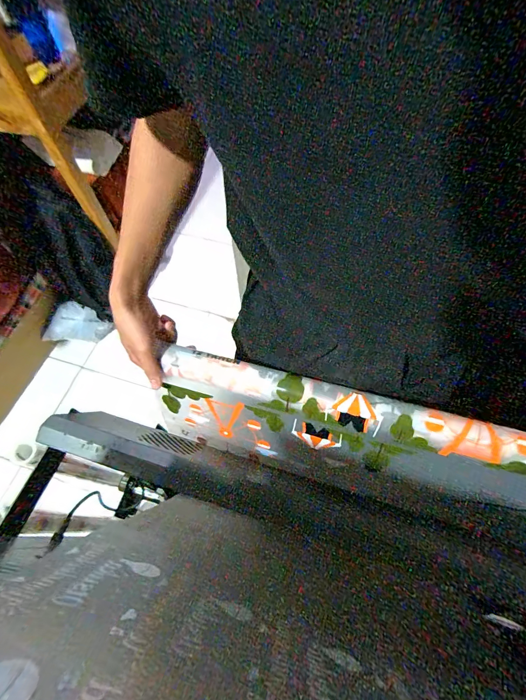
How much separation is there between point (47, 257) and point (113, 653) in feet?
4.197

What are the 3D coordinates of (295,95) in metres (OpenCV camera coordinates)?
(0.038, -0.300, 0.397)

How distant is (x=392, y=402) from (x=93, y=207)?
3.865 ft

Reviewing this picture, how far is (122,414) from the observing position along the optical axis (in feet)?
4.787

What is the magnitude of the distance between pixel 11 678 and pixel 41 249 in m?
1.266

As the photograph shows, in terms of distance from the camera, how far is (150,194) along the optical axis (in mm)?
416

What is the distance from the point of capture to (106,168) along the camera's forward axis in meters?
1.170

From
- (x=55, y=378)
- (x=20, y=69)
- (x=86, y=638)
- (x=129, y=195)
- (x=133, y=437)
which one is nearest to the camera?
(x=86, y=638)

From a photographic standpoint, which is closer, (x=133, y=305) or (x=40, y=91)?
(x=133, y=305)

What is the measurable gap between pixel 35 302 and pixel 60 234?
26.1 centimetres

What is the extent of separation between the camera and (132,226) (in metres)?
0.426

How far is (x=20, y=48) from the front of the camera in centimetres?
83.3

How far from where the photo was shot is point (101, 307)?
1358 mm

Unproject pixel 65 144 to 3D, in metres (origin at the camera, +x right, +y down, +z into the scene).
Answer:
(-0.590, -0.613, 1.004)

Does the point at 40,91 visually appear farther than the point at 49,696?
Yes

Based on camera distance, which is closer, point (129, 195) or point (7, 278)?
point (129, 195)

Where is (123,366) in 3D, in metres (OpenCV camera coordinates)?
(-0.615, 0.073, 1.484)

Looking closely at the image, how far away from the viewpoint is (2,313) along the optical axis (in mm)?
1148

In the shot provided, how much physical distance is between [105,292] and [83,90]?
2.180 feet

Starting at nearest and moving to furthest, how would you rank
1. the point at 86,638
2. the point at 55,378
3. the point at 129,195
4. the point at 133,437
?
the point at 86,638
the point at 129,195
the point at 133,437
the point at 55,378

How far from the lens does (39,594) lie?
11.48 inches

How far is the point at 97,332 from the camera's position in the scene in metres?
1.369

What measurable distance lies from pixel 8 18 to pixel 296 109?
86.7 cm
